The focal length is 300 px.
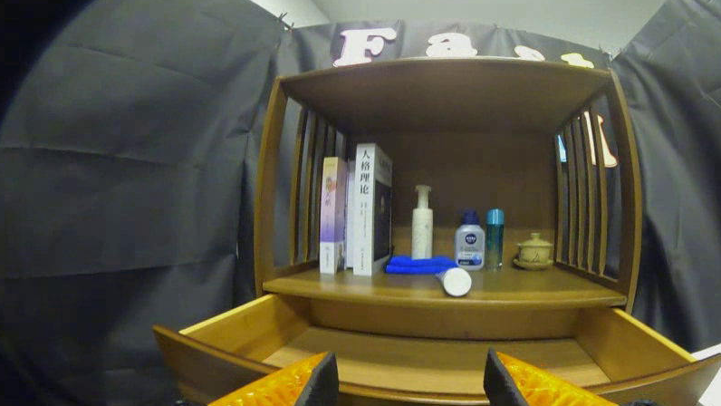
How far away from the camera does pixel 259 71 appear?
114.5 centimetres

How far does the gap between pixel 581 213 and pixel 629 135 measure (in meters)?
0.226

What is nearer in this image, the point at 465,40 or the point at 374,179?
the point at 374,179

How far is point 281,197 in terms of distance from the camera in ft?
3.193

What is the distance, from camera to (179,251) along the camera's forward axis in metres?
0.788

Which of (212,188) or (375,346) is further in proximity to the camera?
(212,188)

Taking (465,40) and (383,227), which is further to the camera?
(465,40)

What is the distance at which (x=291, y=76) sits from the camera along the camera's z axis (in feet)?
1.541

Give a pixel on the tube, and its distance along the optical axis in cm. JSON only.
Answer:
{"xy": [456, 281], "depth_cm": 34.6}

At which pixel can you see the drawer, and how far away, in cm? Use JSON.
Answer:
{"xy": [428, 361], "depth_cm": 36.1}

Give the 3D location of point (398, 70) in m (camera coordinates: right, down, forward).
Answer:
(0.050, -0.245, 0.430)

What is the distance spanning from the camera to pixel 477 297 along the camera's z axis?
0.337m

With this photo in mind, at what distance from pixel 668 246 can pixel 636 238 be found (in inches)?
32.22

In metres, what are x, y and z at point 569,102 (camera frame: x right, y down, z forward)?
(0.371, -0.235, 0.428)

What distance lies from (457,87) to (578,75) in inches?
8.27

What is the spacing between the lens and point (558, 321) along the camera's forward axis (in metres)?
0.365

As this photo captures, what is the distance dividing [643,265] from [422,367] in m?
1.051

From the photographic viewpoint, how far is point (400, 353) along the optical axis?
0.393 m

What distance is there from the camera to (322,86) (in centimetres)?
49.4
